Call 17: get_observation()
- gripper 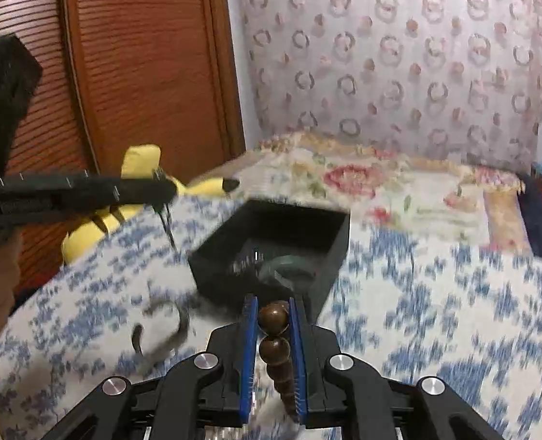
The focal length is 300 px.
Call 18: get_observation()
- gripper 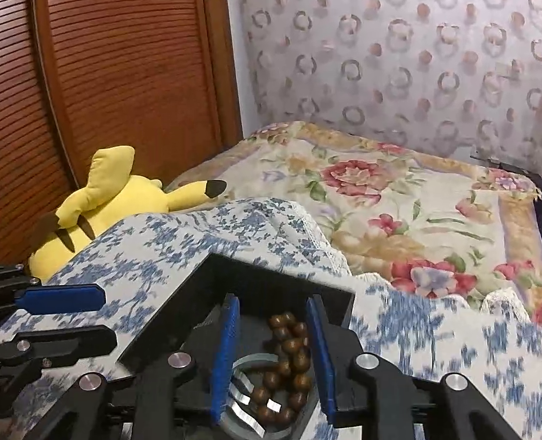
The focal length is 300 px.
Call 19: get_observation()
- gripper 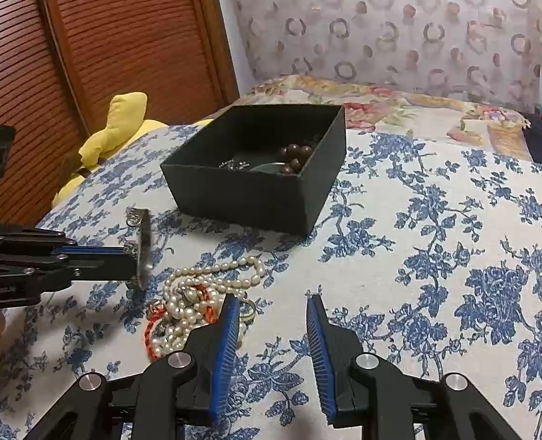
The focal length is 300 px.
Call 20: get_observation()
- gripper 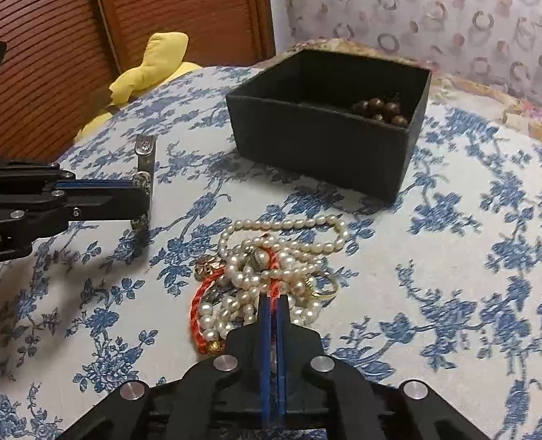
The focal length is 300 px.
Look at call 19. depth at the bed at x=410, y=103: 110.9 centimeters
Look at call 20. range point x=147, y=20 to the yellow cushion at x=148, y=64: 35.6 centimeters
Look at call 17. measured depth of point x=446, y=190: 102.4 centimeters
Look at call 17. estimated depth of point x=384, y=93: 181.8 centimeters
